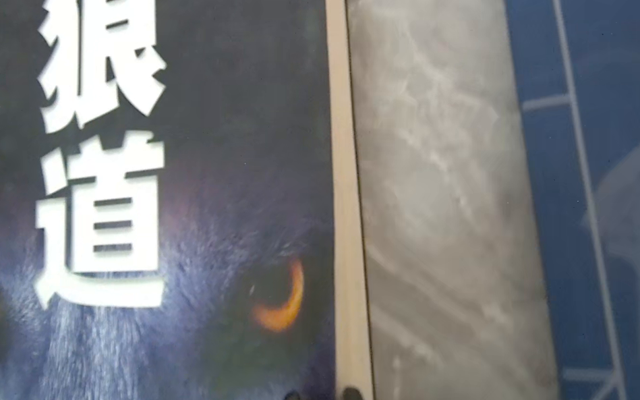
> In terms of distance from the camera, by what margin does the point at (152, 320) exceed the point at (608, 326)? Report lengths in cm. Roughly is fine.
4 centimetres.
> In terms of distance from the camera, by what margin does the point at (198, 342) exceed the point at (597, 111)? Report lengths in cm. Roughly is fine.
3 centimetres.
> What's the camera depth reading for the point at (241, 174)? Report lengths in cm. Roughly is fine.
11 centimetres.
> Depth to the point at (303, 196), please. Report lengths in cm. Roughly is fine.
10 centimetres.
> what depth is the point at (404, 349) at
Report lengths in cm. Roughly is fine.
11 centimetres.
